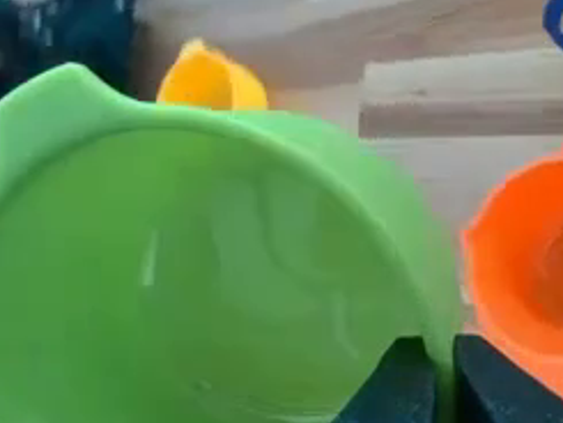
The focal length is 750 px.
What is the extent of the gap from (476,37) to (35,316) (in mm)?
317

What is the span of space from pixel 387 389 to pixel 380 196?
1.29 inches

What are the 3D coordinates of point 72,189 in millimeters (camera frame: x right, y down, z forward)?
(-34, -3, 127)

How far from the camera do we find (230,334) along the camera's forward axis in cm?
14.8

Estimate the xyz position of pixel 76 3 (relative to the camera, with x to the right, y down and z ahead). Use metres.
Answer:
(-0.152, -0.157, 0.592)

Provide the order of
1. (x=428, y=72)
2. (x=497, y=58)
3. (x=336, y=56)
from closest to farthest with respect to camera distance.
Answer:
(x=497, y=58) → (x=428, y=72) → (x=336, y=56)

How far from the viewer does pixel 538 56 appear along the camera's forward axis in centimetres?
36.7

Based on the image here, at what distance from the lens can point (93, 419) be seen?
0.140 meters

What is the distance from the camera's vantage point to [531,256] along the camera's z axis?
34.2 cm

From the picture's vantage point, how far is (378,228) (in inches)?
3.89

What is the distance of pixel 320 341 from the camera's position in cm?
14.2

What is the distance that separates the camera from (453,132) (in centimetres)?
39.5

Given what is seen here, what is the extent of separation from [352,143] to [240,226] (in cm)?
3.2

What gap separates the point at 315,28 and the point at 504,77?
137 mm

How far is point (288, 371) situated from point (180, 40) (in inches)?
17.41

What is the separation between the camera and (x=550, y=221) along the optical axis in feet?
1.103

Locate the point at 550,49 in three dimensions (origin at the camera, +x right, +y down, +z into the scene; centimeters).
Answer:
(13.5, -8.1, 36.4)

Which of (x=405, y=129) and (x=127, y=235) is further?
(x=405, y=129)

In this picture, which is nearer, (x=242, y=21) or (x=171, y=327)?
(x=171, y=327)

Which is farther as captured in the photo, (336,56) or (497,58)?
(336,56)

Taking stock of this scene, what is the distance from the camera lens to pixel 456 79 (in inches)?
15.65

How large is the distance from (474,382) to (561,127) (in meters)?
0.300

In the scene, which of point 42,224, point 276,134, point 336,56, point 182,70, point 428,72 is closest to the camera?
point 276,134
